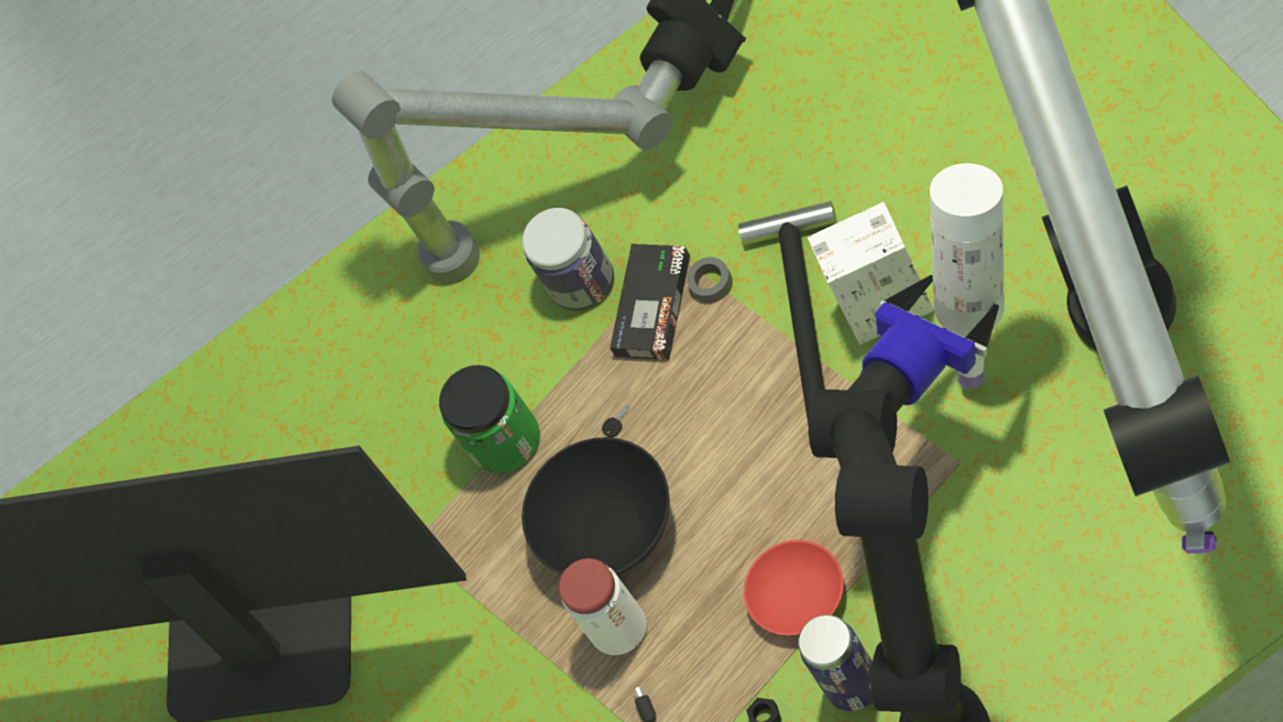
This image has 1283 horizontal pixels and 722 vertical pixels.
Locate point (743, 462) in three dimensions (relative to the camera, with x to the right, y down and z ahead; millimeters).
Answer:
(115, 114, 4206)

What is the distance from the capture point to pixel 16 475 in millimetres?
5572

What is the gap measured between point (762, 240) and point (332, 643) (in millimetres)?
673

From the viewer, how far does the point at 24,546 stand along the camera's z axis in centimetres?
400.5

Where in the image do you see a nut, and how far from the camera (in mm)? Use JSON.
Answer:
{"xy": [762, 705], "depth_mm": 4063}

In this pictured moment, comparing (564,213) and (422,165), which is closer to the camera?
(564,213)

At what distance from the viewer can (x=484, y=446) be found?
421.4 centimetres

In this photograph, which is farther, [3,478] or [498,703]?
[3,478]

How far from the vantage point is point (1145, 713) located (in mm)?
3949

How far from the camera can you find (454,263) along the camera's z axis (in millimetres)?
4386

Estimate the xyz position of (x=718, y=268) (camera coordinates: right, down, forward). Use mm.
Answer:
(88, -106, 4311)

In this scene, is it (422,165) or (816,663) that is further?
(422,165)

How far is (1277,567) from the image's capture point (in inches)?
156.62

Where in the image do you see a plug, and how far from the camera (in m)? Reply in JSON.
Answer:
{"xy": [644, 705], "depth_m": 4.092}

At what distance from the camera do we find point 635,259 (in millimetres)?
4330

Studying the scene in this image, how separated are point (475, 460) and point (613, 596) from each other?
308 millimetres

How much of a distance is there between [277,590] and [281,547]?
0.383 ft

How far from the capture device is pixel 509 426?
4206 mm

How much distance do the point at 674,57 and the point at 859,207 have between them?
0.898 feet
